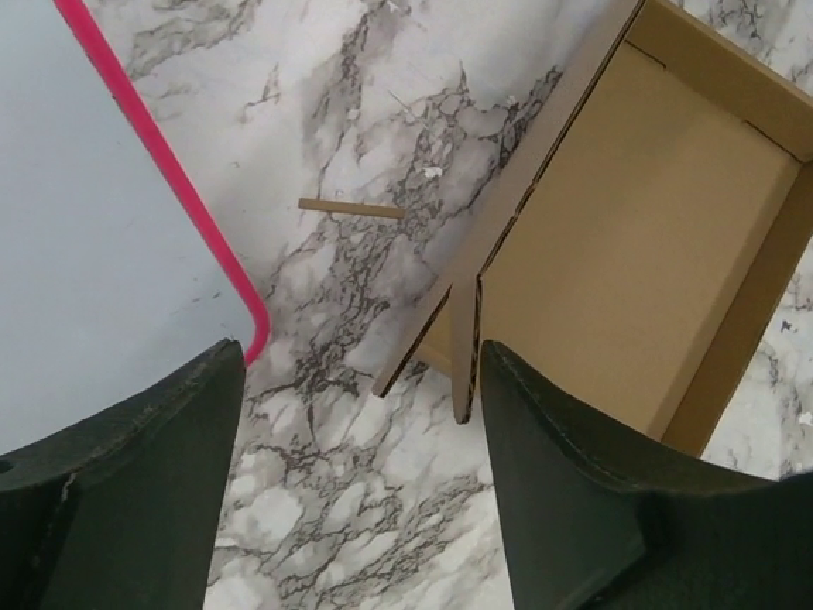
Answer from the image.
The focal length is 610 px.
Which side of the box @ (627, 257) would you tap to send it toward the middle of the picture, right or left? Answer: Right
Between the whiteboard @ (11, 285) and the image centre, which has the smaller pixel x-coordinate, the object or the centre? Answer: The object
If the hand sits mid-frame, which side of it, left or right, has more room to spare because of the whiteboard @ (11, 285)? Answer: Right
